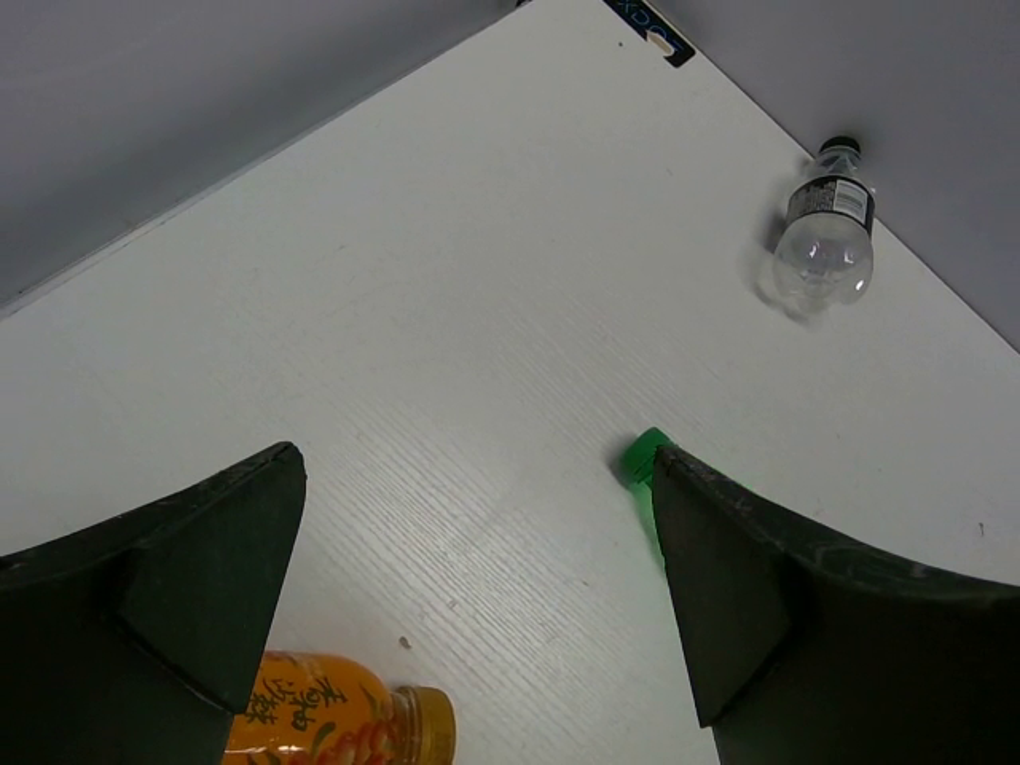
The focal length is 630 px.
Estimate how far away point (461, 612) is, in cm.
31.7
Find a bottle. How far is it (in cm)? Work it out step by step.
Pixel: (823, 263)
Edge pixels: (786, 224), (870, 226)
Size in pixels = √((870 − 786)² + (226 − 224)²) = 84 px
Physical size ≈ 5.4 cm
Depth = focal length × physical size / size in pixels = 630 × 5.4 / 84 = 40.5 cm
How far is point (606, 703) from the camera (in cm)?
32.2
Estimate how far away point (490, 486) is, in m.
0.34
